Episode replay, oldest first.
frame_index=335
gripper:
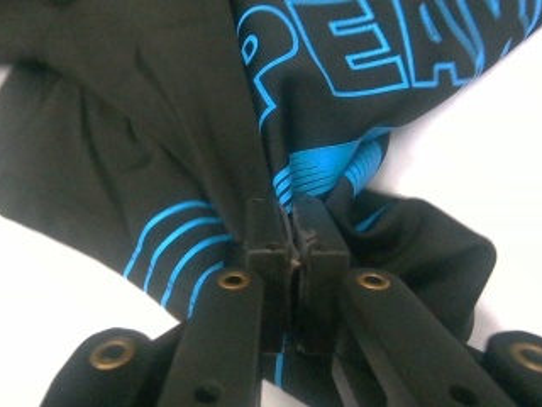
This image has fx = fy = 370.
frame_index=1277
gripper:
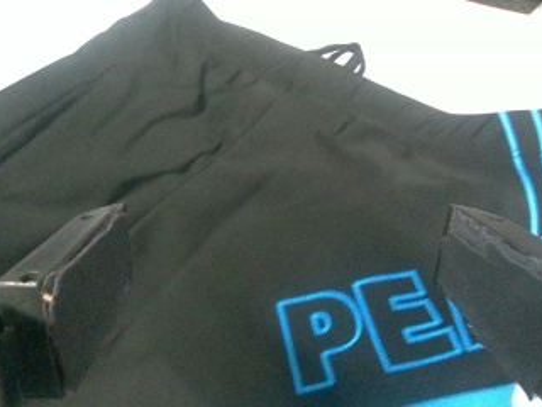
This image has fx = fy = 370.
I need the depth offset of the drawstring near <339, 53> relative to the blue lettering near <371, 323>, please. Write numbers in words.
four inches
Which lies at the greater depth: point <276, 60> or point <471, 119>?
point <276, 60>
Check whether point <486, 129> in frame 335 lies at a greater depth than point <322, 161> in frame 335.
yes
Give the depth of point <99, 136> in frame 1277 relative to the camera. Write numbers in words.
nine inches
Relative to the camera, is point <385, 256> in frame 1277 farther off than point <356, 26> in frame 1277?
no
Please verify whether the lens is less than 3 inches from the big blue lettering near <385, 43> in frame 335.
no
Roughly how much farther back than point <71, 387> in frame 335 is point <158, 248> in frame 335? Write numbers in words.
three inches
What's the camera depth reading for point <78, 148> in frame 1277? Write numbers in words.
nine inches
